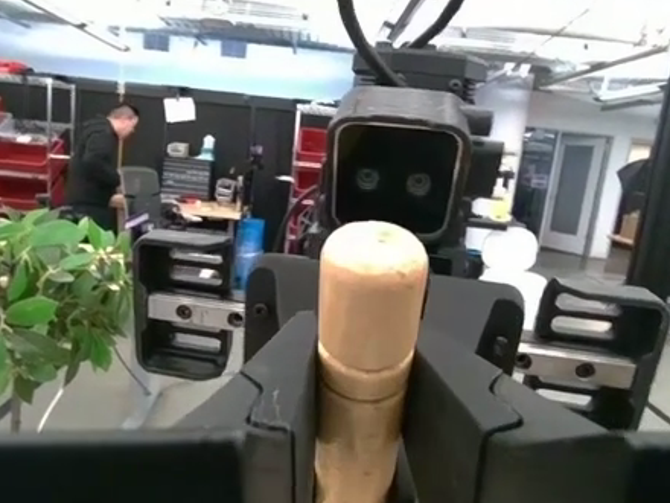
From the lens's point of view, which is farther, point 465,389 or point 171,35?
point 171,35

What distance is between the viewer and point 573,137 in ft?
18.383

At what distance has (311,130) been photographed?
465.3cm

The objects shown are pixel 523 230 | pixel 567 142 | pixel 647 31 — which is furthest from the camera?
pixel 567 142

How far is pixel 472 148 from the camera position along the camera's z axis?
0.613ft

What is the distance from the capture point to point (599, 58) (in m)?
5.136

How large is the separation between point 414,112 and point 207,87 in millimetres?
5215

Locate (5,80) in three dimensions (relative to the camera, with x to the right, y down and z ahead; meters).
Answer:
(-2.975, -1.545, 4.267)

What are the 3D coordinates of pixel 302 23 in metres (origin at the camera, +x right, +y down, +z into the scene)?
(-0.334, -2.274, 4.904)

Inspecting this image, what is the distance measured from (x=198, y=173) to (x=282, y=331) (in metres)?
4.814

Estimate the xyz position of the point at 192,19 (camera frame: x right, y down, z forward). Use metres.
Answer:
(-1.421, -2.309, 4.820)

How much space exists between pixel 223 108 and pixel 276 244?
54.94 inches

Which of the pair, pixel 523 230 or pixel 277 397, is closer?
pixel 277 397

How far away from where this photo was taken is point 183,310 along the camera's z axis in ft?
0.617

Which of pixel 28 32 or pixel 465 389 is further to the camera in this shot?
pixel 28 32

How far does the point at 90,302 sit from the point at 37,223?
99 mm

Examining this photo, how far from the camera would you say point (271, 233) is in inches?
184.80

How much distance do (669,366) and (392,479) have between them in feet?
15.676

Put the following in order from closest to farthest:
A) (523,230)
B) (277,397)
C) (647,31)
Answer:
(277,397), (523,230), (647,31)

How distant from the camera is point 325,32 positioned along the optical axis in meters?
4.985

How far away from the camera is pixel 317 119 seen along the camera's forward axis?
466.0 cm

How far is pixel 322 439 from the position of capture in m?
0.090
